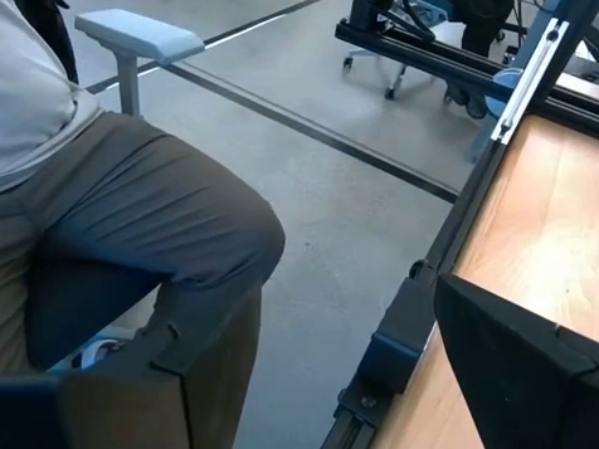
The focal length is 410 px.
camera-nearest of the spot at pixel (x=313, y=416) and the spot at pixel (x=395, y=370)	the spot at pixel (x=395, y=370)
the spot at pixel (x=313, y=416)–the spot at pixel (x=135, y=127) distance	796 millimetres
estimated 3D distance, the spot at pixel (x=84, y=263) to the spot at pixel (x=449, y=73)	582 millimetres
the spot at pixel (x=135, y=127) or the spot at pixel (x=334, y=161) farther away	the spot at pixel (x=334, y=161)
